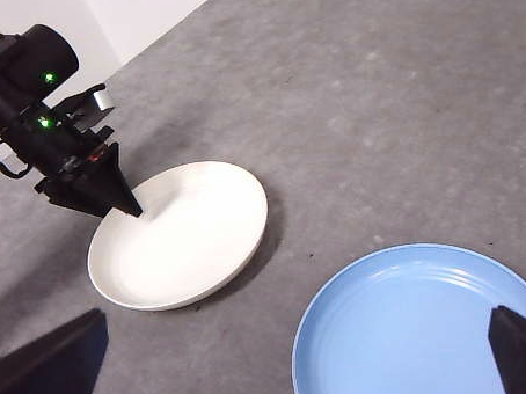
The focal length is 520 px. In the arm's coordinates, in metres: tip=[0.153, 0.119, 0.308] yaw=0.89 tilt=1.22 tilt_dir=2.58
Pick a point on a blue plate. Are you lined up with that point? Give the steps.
Blue plate: at (416, 363)
Spot straight below the gripper: below the picture
Error right in the picture ≈ 0.010 m
Error up in the picture ≈ 0.145 m
Picture right, in the arm's axes = (cos(yaw), sin(yaw)) = (cos(0.89), sin(0.89)) = (0.629, 0.777)
Picture up, in the arm's axes = (-sin(yaw), cos(yaw)) = (-0.777, 0.629)
Move = error right × picture right + error up × picture up = 0.010 × (0.629, 0.777) + 0.145 × (-0.777, 0.629) = (-0.106, 0.099) m
New position = tip + move = (0.153, 0.119) + (-0.106, 0.099) = (0.047, 0.218) m
Distance to move = √((-0.106)² + 0.099²) = 0.145 m
Lined up (within 0.02 m)? 0.145 ≥ 0.02, so no
